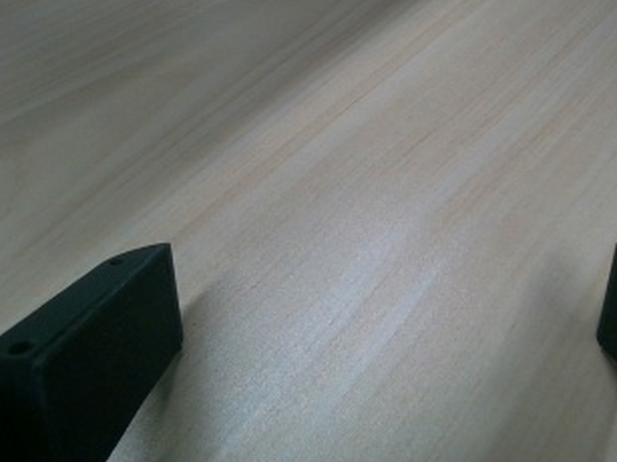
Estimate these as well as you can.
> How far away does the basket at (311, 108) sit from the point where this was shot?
basket not visible
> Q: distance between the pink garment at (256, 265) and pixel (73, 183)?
no pink garment visible
